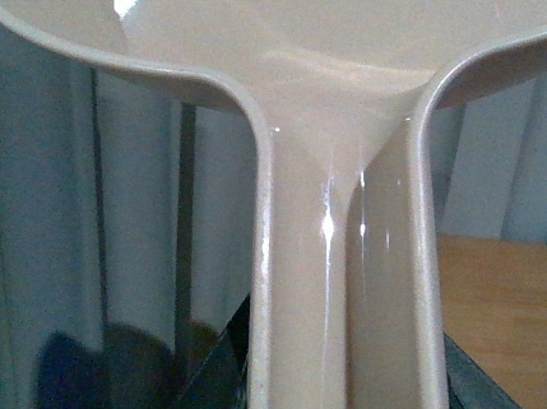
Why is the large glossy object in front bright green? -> It isn't green; it's beige.
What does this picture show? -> A glossy beige object with a wide, flared top and a narrower lower part fills the foreground, with grey curtain-like folds and a brown wooden-looking surface behind it.
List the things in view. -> Glossy beige object, grey curtain-like folds, brown surface, dark parts at the bottom
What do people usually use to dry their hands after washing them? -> A towel
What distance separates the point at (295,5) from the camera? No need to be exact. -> roughly 17 centimetres
